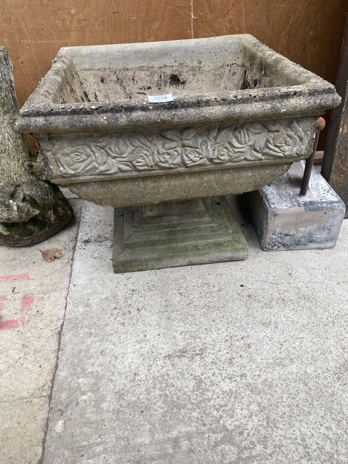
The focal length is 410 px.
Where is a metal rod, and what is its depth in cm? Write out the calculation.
Location: (311, 160)
Edge pixels: (301, 195), (321, 117)
Apparent size = √((321 - 301)² + (195 - 117)²) = 81 px
Actual size ≈ 14.0 cm
Depth = focal length · actual size / apparent size = 410 · 14.0 / 81 = 70.9 cm
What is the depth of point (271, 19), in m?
0.820
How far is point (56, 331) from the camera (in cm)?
63.8
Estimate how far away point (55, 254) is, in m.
0.777
